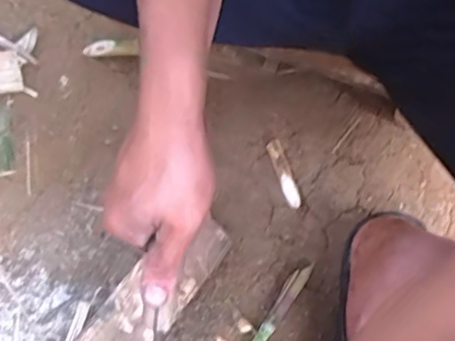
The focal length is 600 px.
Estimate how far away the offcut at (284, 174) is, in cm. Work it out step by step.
Opposite edges: (271, 140), (297, 209)
True size ≈ 7.6 cm
Size in the image = √((297 - 271)² + (209 - 140)²) = 74 px
Distance from the camera = focal length · true size / size in the image = 600 · 7.6 / 74 = 61.6 cm
